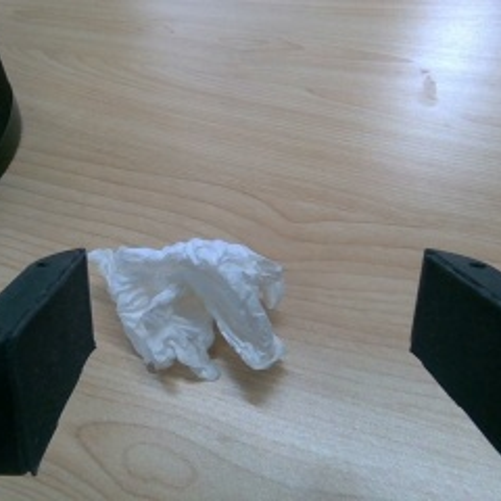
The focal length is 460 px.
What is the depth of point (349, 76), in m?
0.287
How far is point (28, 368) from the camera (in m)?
0.070
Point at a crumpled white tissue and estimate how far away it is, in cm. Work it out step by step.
Position in the image: (197, 299)
Edges: (120, 318), (278, 301)
Apparent size = sqrt((278 - 120)^2 + (318 - 301)^2) = 159 px
Physical size: about 5.9 cm
Distance from the camera = focal length * physical size / apparent size = 460 * 5.9 / 159 = 17.1 cm
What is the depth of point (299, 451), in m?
0.151
